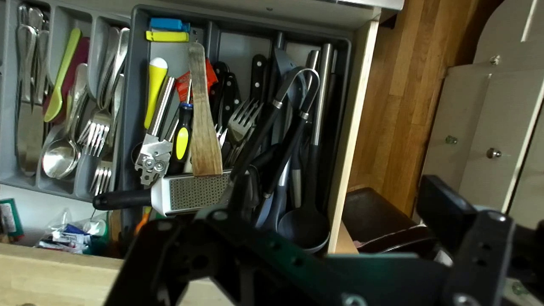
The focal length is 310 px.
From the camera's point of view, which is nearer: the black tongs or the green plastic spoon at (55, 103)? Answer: the black tongs
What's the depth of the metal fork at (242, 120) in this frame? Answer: ~503 mm
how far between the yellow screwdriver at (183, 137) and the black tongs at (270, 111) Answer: ~149 mm
